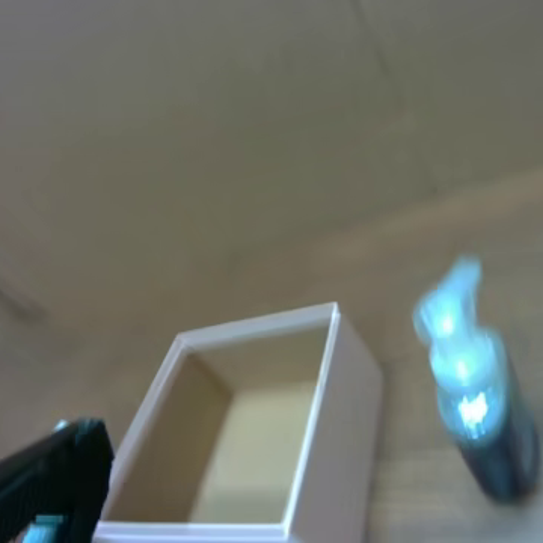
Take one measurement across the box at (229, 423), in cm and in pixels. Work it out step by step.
True size ≈ 21.5 cm
Opposite edges: (133, 423), (377, 423)
Size in pixels = 377 - 133 = 244 px
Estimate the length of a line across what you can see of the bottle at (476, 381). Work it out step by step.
True size ≈ 4.7 cm
Opposite edges: (438, 395), (511, 370)
Size in pixels = √((511 - 438)² + (395 - 370)²) = 77 px
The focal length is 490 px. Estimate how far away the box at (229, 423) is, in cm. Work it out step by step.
Depth = focal length × true size / size in pixels = 490 × 21.5 / 244 = 43.2 cm
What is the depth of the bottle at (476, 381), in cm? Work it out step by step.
Depth = focal length × true size / size in pixels = 490 × 4.7 / 77 = 29.9 cm
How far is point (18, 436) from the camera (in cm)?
69.3
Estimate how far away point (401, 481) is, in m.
0.386
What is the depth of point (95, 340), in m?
0.806
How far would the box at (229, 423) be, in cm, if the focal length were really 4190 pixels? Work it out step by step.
Depth = focal length × true size / size in pixels = 4190 × 21.5 / 244 = 369.2 cm
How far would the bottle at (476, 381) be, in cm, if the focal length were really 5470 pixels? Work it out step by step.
Depth = focal length × true size / size in pixels = 5470 × 4.7 / 77 = 333.9 cm
